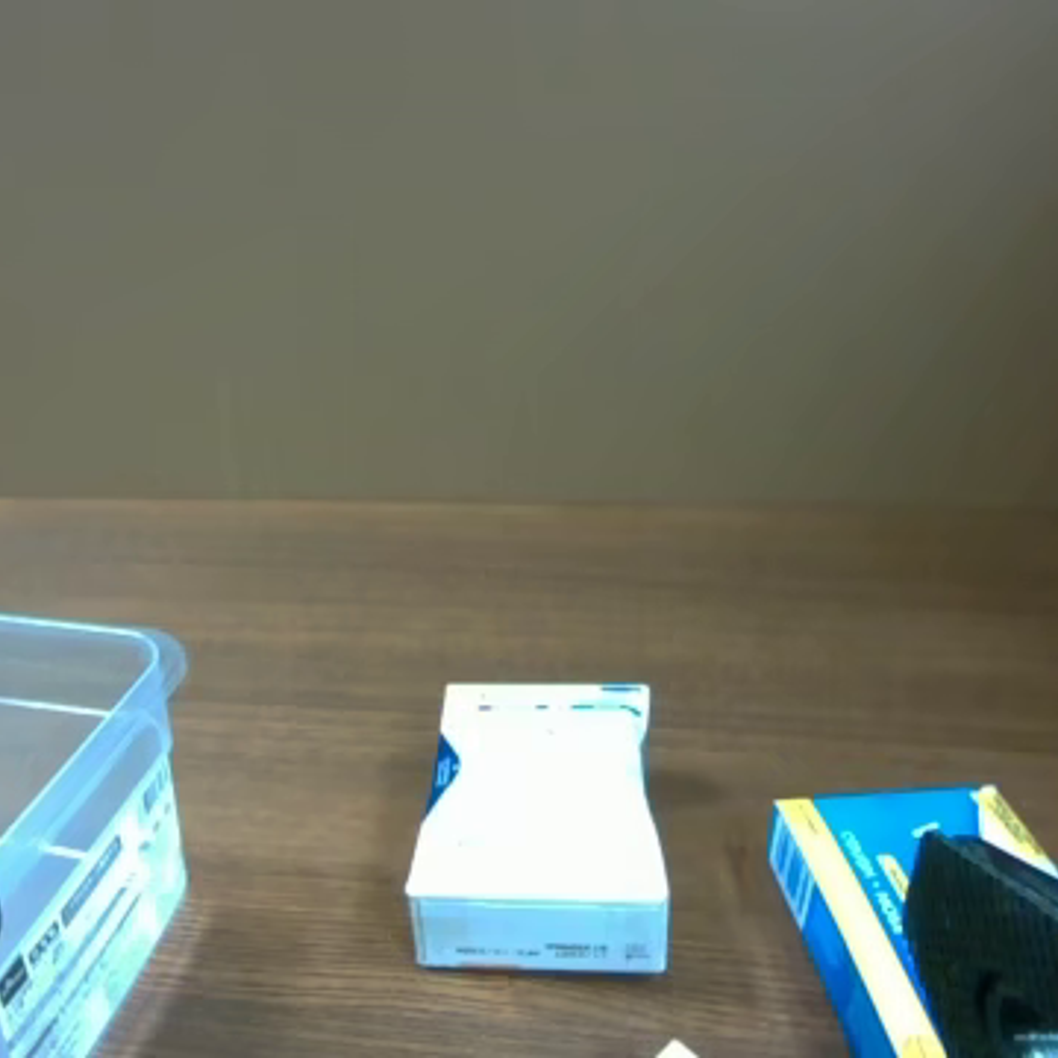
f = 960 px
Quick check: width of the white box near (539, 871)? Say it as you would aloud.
Seven centimetres
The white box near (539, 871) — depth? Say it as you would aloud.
Twenty-nine centimetres
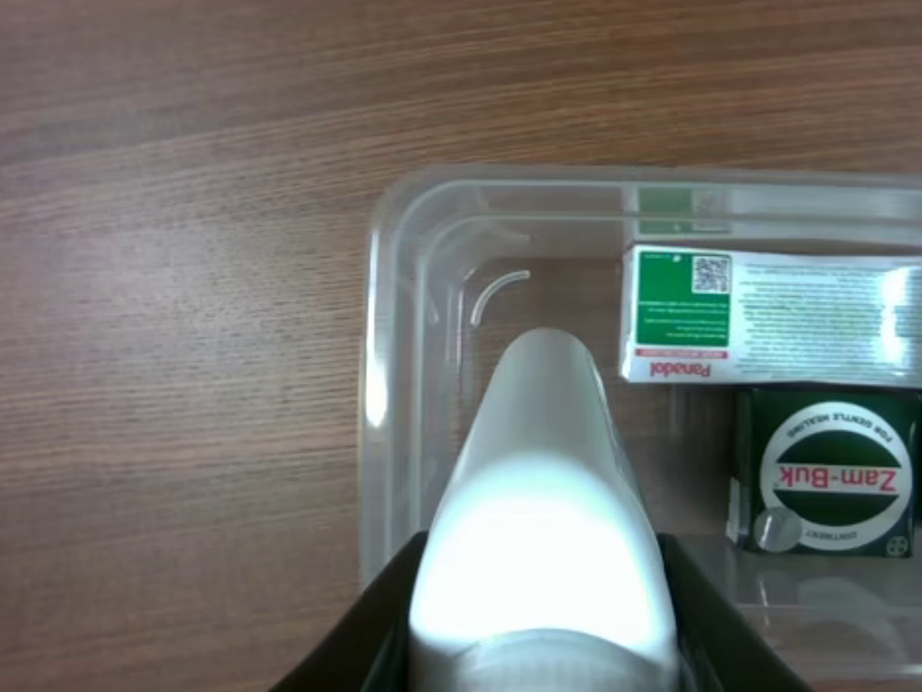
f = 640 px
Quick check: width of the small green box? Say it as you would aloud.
Six centimetres
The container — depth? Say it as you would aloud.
Twenty-six centimetres
